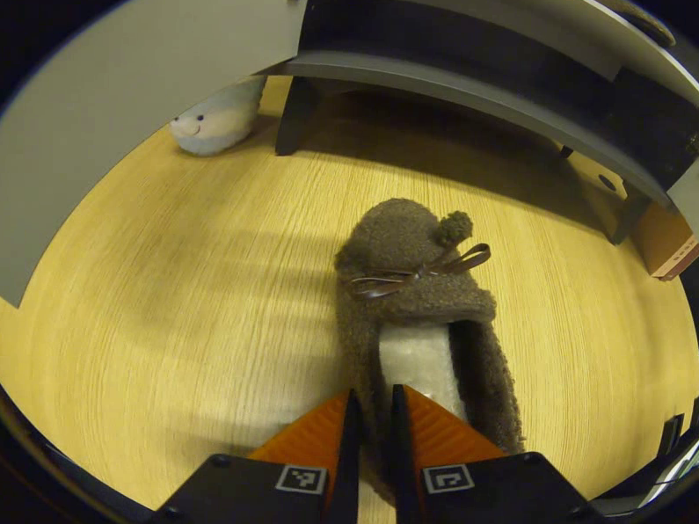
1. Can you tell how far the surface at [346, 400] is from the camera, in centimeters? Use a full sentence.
The surface at [346, 400] has a depth from the camera of 12.7cm.
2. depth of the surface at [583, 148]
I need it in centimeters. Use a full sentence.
The surface at [583, 148] is at a depth of 21.0cm.
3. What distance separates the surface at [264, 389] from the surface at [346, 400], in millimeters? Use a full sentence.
The actual distance between the surface at [264, 389] and the surface at [346, 400] is close to 78mm.
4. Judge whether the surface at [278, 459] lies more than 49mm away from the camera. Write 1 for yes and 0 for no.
1
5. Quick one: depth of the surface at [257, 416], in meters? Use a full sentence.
The surface at [257, 416] sits 0.161m from the camera.
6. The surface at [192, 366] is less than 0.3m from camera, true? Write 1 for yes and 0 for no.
1
